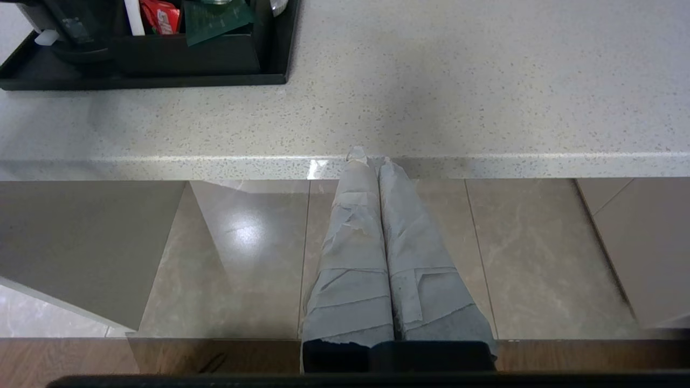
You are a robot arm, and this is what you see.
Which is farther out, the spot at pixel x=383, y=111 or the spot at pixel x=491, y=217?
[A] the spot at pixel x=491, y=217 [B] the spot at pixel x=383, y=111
A
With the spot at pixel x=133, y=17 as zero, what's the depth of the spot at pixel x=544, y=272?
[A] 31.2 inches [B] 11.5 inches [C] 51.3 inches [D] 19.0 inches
A
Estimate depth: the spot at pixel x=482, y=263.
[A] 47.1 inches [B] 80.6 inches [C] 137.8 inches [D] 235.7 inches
A
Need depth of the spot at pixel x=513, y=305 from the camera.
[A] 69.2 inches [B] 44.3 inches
B
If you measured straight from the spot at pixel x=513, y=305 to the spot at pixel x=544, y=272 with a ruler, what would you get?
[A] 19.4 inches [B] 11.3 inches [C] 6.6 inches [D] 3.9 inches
C
